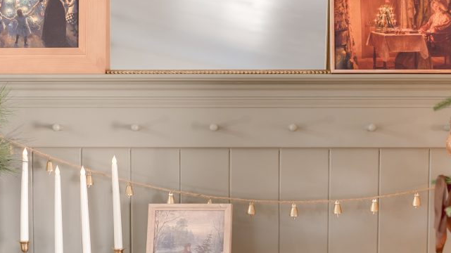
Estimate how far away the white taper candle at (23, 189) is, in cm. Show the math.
Edge pixels: (24, 148), (24, 242)
Physical size: about 24.5 cm
Size in the image = 242 - 148 = 94 px
Focal length: about 570 px
Depth = focal length * physical size / size in the image = 570 * 24.5 / 94 = 148.6 cm
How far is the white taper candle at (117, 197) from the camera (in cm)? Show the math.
Edge pixels: (114, 156), (118, 250)
Physical size: about 24.3 cm
Size in the image = sqrt((118 - 114)^2 + (250 - 156)^2) = 94 px
Depth = focal length * physical size / size in the image = 570 * 24.3 / 94 = 147.4 cm
